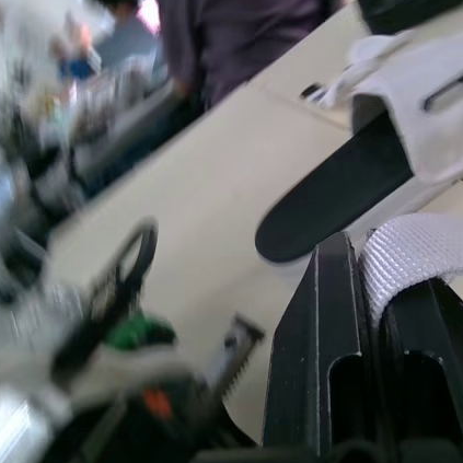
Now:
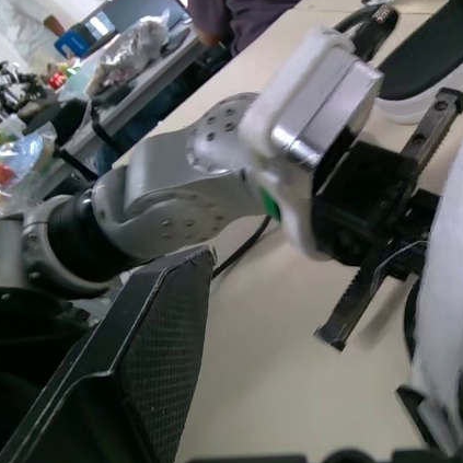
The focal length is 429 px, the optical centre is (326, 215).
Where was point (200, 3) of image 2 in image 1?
[175, 59]
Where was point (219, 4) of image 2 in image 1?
[192, 62]
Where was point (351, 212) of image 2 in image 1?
out of view
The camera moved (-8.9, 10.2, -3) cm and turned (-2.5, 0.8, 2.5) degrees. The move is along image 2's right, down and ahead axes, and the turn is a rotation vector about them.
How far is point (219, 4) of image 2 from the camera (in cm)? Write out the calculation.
In image 1: (192, 62)
Lens distortion: small
With the camera's turn undone = (192, 62) rotated by (2.5, -0.8, -2.5) degrees = (176, 46)
Shift in x = 176 − 219 = -43 px
Pixels from centre = 176 − 326 = -150 px
Depth = (focal length × move right − pixels from centre × move ahead) ÷ shift = (429 × (-8.9) − (-150) × (-3)) ÷ (-43) = (-3818.1 − 450) ÷ (-43) = -4268.1 ÷ (-43) = 99.3 cm
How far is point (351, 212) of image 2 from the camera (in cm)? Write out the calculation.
In image 1: out of view, so can't triangulate
Depth ≈ 16.5 cm
